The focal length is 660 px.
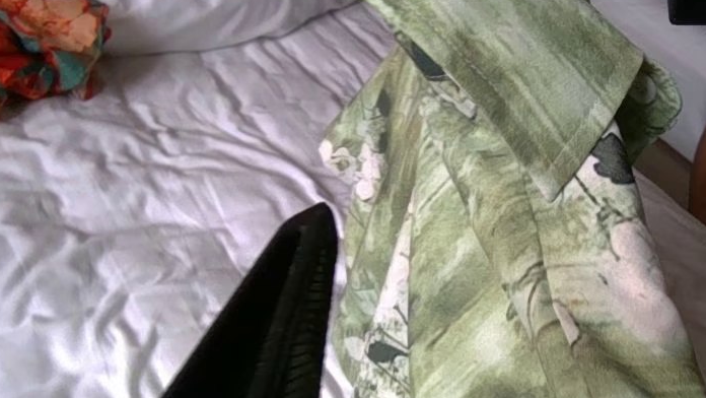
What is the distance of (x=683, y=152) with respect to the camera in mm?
1404

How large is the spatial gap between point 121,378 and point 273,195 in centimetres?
27.0

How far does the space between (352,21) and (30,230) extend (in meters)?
0.642

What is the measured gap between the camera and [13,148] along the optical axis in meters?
0.800

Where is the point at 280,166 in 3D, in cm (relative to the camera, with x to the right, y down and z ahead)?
(-8.2, -3.8, 81.3)

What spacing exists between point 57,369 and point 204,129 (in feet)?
1.264

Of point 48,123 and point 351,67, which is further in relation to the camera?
point 351,67

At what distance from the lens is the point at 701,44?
1.367 meters

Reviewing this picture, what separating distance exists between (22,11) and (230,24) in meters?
0.265

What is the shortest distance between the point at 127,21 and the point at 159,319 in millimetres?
483

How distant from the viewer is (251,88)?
95.2 cm

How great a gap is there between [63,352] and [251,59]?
0.553 m

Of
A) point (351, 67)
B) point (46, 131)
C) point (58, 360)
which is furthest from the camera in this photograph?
point (351, 67)

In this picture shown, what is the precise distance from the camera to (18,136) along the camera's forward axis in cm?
81.9

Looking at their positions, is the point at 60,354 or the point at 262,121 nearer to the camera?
the point at 60,354

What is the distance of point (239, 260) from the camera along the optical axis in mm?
690

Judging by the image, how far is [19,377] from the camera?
56.7 centimetres

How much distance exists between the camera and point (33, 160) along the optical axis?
0.788 m

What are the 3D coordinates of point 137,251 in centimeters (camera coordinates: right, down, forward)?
(-20.9, 5.4, 69.0)

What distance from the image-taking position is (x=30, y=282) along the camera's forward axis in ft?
2.118

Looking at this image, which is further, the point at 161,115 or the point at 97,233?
the point at 161,115

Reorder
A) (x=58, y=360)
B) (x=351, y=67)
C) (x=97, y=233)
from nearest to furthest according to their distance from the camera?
(x=58, y=360) → (x=97, y=233) → (x=351, y=67)

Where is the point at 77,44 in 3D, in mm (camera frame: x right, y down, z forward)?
(-318, -180, 852)
